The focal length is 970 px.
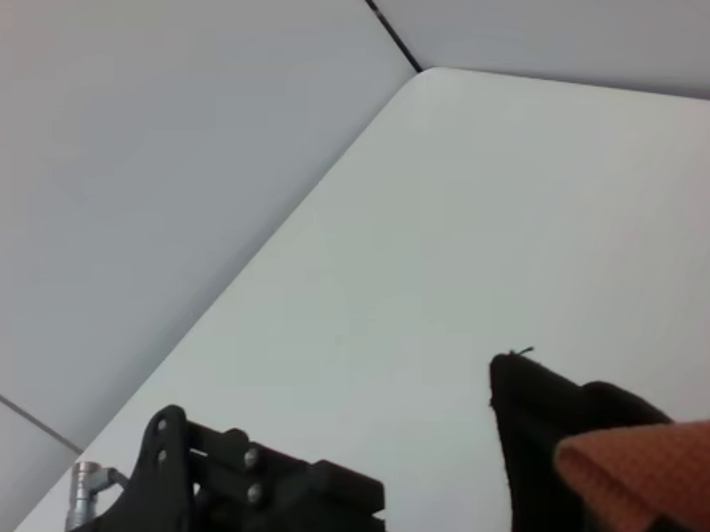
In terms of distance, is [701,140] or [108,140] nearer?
[701,140]

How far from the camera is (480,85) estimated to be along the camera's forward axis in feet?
2.380

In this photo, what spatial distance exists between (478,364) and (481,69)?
29.2cm

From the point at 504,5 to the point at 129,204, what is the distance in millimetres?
296

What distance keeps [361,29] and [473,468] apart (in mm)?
415

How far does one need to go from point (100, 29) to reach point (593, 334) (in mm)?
393

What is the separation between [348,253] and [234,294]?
0.108m

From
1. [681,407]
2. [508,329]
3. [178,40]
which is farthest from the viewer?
[178,40]

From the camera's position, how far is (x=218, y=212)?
74.9cm

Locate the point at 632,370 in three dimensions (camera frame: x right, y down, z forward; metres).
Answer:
(0.133, 0.050, 0.468)

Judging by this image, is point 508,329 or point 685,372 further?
point 508,329

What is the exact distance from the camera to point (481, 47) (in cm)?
71.5

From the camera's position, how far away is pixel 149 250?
2.381 ft

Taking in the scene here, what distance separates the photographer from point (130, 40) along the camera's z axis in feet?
2.234

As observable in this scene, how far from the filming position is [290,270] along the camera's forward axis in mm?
710

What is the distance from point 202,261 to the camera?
75.1 centimetres

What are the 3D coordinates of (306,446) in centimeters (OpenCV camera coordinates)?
(-2.8, 10.7, 57.0)

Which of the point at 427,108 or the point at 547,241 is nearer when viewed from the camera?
the point at 547,241

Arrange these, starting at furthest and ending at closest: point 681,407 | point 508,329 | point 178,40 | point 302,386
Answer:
point 178,40, point 302,386, point 508,329, point 681,407

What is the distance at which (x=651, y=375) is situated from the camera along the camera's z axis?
460mm

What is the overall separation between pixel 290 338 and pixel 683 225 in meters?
0.265

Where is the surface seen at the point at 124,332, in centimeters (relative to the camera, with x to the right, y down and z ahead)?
(-17.5, 5.0, 73.1)

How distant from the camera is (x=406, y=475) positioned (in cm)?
50.8
